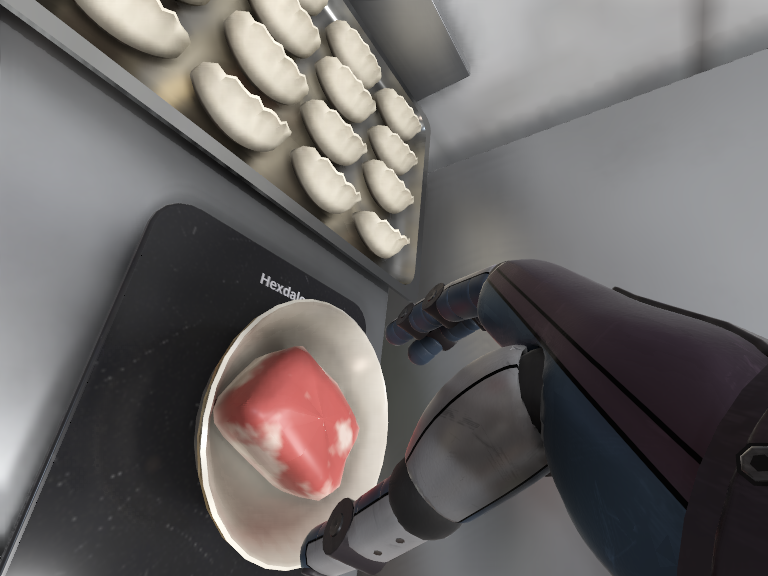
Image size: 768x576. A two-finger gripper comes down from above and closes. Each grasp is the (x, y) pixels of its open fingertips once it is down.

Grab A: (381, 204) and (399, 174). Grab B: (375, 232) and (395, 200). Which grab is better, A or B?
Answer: A

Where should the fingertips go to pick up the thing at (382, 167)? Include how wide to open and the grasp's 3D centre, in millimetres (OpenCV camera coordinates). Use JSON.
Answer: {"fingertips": [[386, 214], [395, 165]], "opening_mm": 61, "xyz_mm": [7, -93, 365]}

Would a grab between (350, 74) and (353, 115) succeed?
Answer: Yes

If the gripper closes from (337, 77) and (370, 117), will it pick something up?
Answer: No

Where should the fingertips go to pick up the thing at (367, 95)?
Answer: [[340, 109], [356, 74]]

